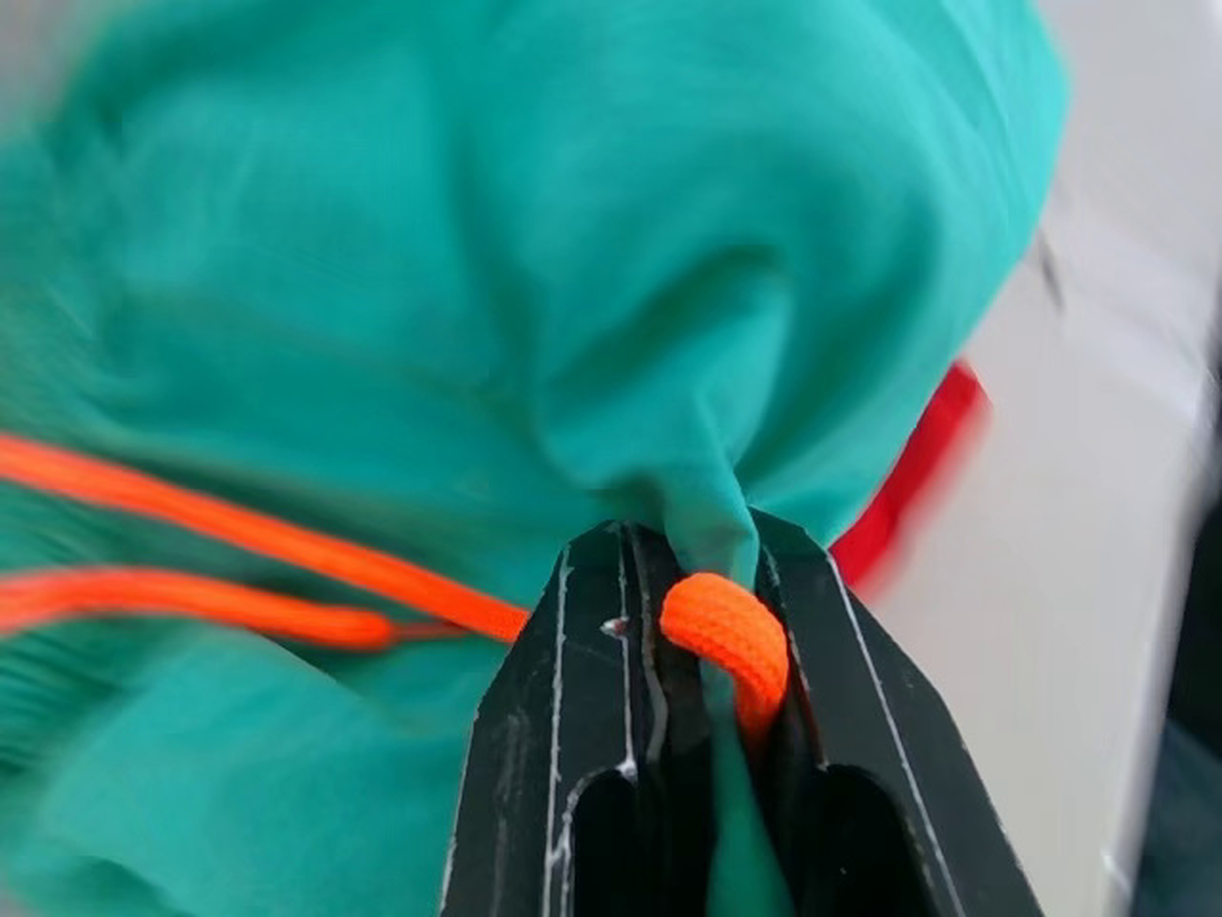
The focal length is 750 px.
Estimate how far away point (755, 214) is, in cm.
7.3
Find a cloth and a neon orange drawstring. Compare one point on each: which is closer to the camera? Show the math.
Cloth: at (503, 363), depth ≈ 9.1 cm
Neon orange drawstring: at (715, 619), depth ≈ 6.5 cm
Comparison: 6.5 < 9.1
Answer: neon orange drawstring
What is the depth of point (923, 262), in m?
0.08
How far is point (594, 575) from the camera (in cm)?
7.3
